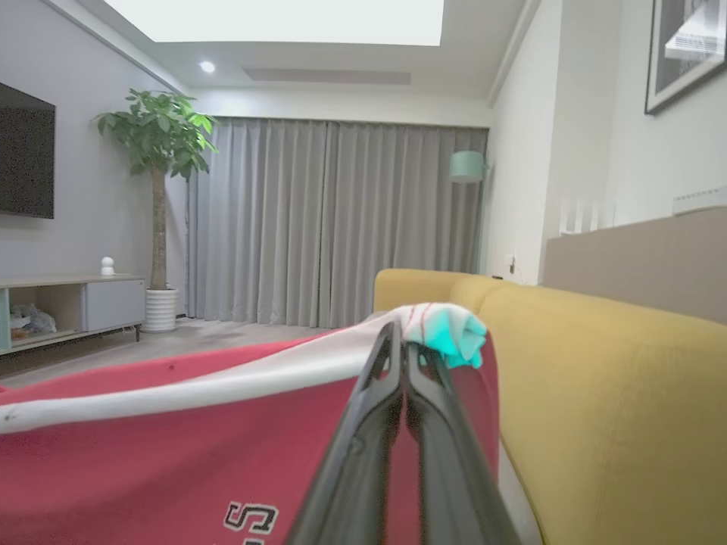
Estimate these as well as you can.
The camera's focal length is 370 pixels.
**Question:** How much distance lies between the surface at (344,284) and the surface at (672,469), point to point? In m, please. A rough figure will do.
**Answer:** It comes to 3.4 m.

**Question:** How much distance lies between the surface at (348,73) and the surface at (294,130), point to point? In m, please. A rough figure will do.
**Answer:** It comes to 0.8 m.

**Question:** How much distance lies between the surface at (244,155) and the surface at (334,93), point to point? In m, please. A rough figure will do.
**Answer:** It comes to 1.1 m.

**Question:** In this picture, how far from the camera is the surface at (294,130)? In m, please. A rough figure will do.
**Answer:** The depth is 3.9 m.

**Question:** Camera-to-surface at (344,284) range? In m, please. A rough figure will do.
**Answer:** Somewhere near 3.8 m.

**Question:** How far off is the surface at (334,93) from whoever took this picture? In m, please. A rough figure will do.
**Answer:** Estimated at 3.7 m.

